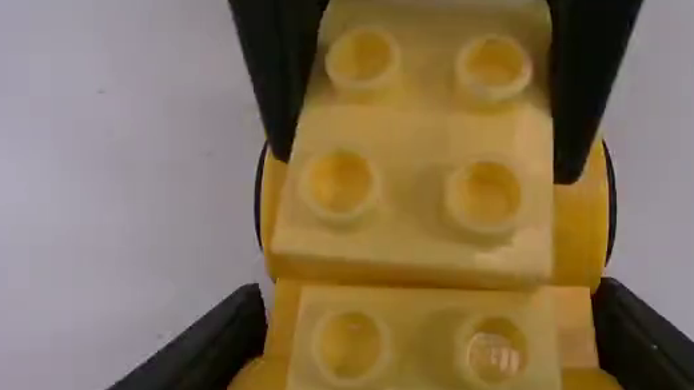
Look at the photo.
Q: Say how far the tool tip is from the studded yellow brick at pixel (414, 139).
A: That's about 4.4 centimeters.
